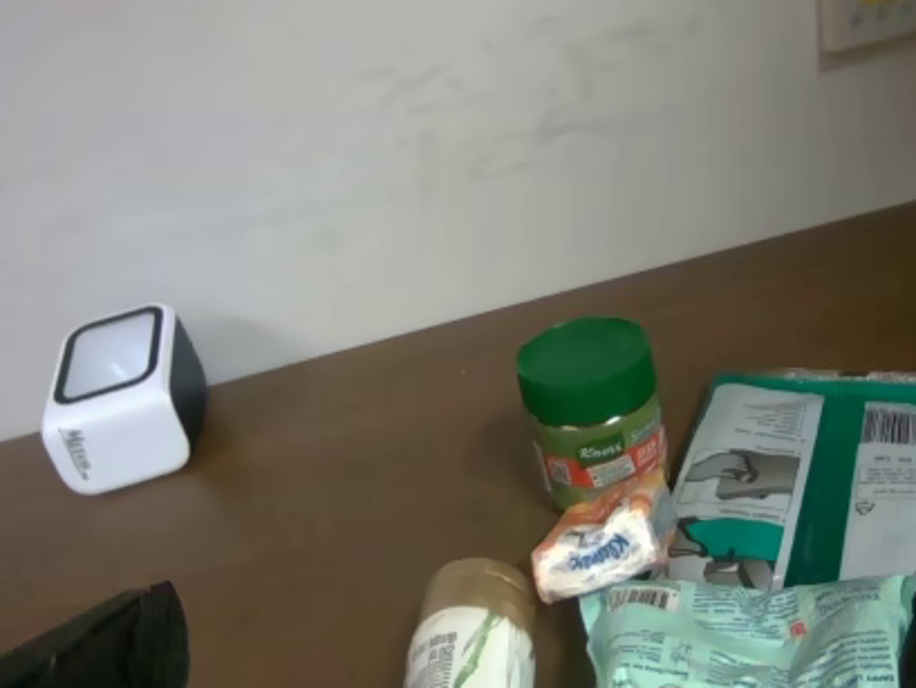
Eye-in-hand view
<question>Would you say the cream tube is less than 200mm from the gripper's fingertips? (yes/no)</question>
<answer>yes</answer>
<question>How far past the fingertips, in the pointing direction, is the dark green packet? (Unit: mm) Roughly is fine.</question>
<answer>approximately 215mm</answer>
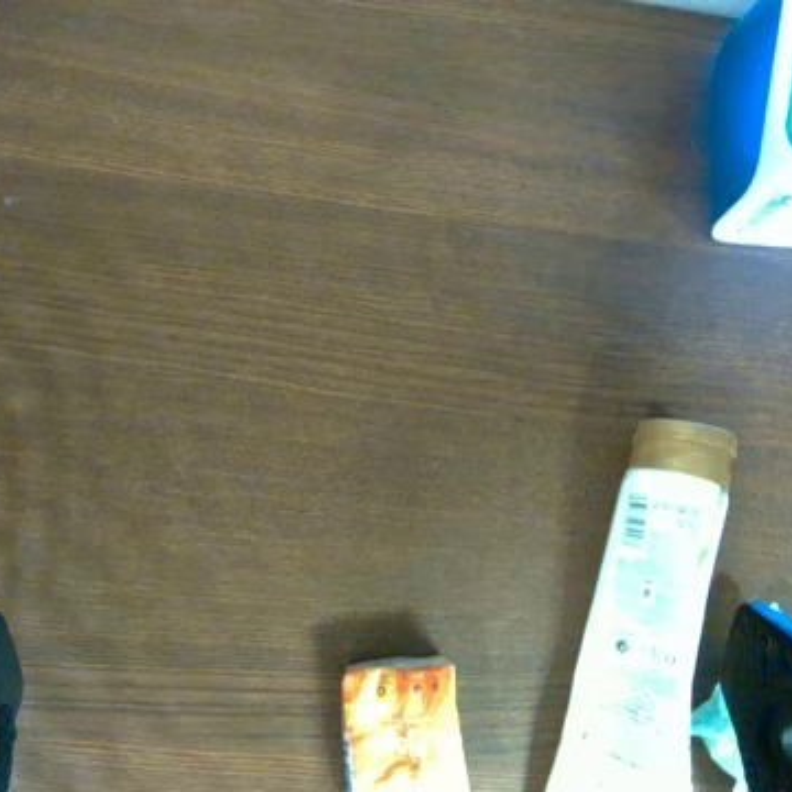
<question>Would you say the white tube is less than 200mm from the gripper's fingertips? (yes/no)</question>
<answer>no</answer>
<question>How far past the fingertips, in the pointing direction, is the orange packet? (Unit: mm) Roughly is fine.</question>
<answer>approximately 158mm</answer>
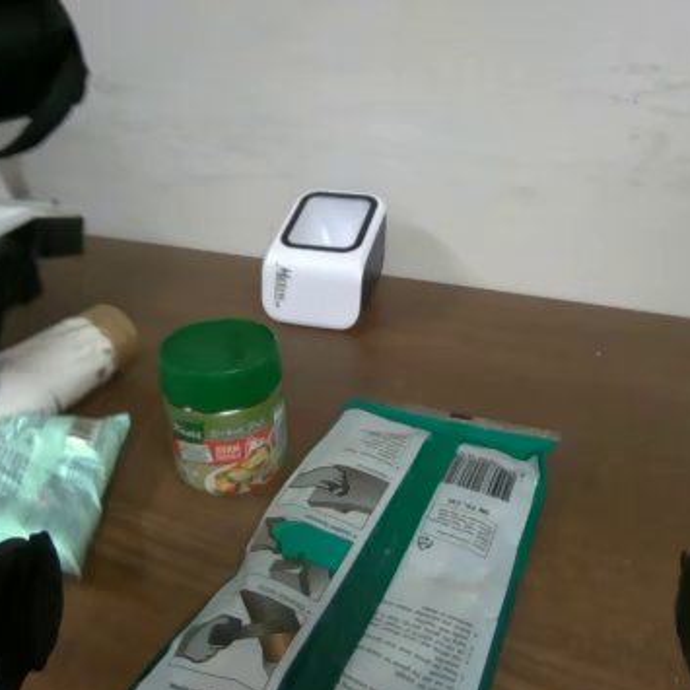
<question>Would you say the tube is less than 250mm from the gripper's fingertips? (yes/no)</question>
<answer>no</answer>
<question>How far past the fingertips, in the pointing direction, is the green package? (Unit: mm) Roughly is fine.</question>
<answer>approximately 157mm</answer>
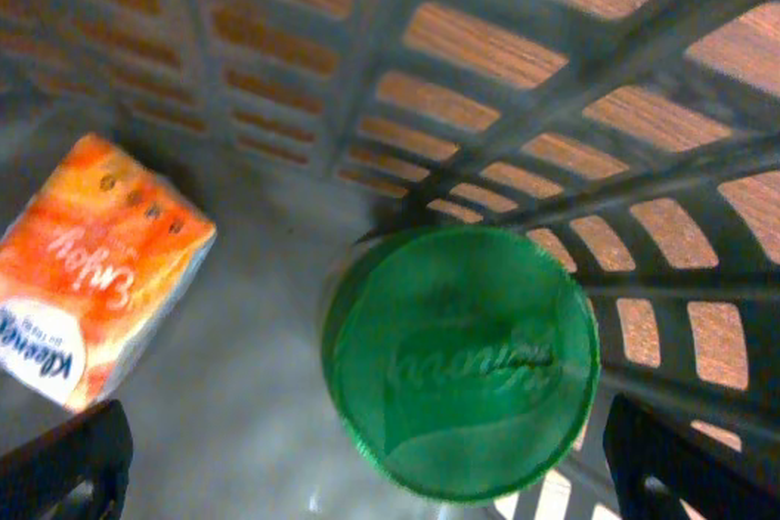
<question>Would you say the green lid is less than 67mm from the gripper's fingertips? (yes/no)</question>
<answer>yes</answer>
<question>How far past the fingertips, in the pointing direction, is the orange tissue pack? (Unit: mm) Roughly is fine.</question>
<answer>approximately 61mm</answer>
